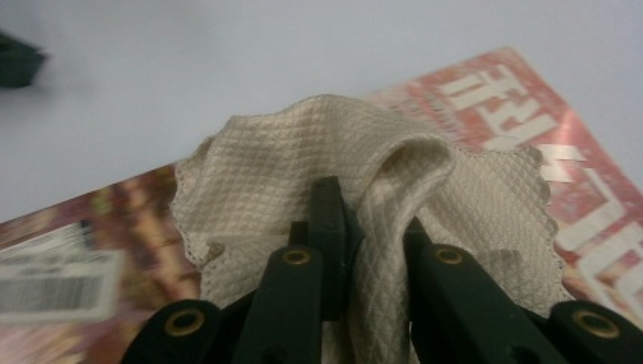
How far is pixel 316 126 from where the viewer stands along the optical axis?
99 millimetres

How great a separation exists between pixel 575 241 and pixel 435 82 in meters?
0.084

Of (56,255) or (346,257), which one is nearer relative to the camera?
(346,257)

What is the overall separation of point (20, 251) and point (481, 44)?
8.37 inches

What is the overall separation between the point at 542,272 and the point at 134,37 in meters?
0.179

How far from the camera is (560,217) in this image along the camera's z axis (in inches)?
4.87

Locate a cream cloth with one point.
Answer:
(304,188)

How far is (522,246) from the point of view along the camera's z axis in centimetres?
9.4

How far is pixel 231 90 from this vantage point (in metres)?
0.140

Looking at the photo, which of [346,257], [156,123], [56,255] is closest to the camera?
[346,257]

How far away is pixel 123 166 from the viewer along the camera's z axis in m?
0.120

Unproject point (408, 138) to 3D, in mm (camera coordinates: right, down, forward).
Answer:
(23, -11, 85)

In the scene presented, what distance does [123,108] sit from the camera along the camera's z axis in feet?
0.427

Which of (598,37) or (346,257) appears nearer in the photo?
(346,257)

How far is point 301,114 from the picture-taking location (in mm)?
98

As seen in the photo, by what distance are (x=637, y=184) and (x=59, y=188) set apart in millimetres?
238

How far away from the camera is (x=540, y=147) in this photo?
140 mm

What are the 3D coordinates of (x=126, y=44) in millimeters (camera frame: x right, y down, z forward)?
(-85, -60, 143)
